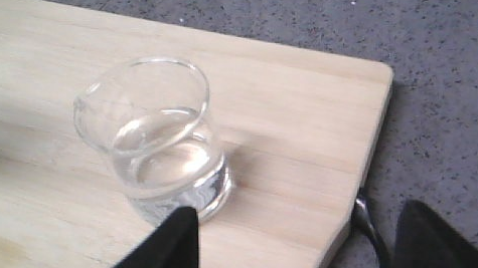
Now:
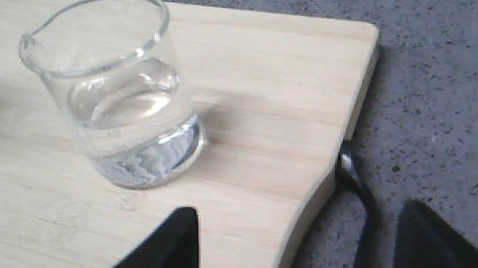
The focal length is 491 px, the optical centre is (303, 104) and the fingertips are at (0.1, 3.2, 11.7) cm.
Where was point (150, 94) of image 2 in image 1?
[187, 143]
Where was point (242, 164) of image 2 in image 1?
[266, 209]
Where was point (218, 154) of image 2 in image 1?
[245, 198]
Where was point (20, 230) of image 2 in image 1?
[69, 266]
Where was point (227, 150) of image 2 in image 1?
[253, 194]
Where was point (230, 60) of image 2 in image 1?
[254, 98]
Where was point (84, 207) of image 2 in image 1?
[125, 246]
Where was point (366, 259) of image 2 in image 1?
out of view
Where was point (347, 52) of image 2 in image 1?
[364, 95]
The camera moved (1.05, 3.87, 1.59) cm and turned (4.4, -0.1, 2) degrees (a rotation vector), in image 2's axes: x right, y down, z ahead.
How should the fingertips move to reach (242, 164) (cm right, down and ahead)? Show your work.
Match in image 1: (266, 209)
Lens distortion: small
Without the rotation = (266, 209) rotated by (-4.4, 0.1, -2) degrees = (271, 250)
Shift in y = 250 - 164 = 86 px
Pixels from centre = 250 - 104 = 146 px
Depth = (focal length × move down - pixels from centre × move ahead) / shift = (491 × 3.87 - 146 × 1.59) / 86 = (1900.17 - 232.14) / 86 = 1668.03 / 86 = 19.4 cm
Right of the camera = (x - centre x) × depth / focal length = (242 - 303) × 19.4 / 491 = -2.4 cm
Down from the camera = (y - centre y) × depth / focal length = (164 - 104) × 19.4 / 491 = 2.4 cm
Offset = (right, down, depth) - fingertips = (-2.4, 2.4, 19.4) - (0.1, 3.2, 11.7) = (-2.5, -0.8, 7.7) cm
Would the fingertips close on that exact spot? no
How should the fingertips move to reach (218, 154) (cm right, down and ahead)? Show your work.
Match in image 1: (245, 198)
Lens distortion: small
Without the rotation = (245, 198) rotated by (-4.4, 0.1, -2) degrees = (249, 240)
Shift in y = 240 - 154 = 86 px
Pixels from centre = 240 - 104 = 136 px
Depth = (focal length × move down - pixels from centre × move ahead) / shift = (491 × 3.87 - 136 × 1.59) / 86 = (1900.17 - 216.24) / 86 = 1683.93 / 86 = 19.6 cm
Right of the camera = (x - centre x) × depth / focal length = (218 - 303) × 19.6 / 491 = -3.4 cm
Down from the camera = (y - centre y) × depth / focal length = (154 - 104) × 19.6 / 491 = 2.0 cm
Offset = (right, down, depth) - fingertips = (-3.4, 2.0, 19.6) - (0.1, 3.2, 11.7) = (-3.5, -1.2, 7.9) cm
Would the fingertips close on that exact spot? no
